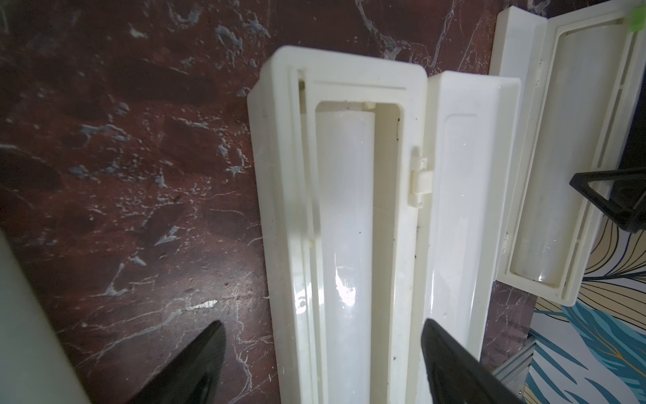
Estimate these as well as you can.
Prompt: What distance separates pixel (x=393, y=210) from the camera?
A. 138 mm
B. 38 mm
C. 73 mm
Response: A.

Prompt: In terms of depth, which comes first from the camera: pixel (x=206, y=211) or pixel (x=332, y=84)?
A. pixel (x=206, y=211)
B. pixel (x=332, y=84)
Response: B.

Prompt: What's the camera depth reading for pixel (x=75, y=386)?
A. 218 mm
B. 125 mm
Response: B.

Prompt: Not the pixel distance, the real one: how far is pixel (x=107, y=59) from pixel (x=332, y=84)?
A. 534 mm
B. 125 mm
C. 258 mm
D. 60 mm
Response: B.

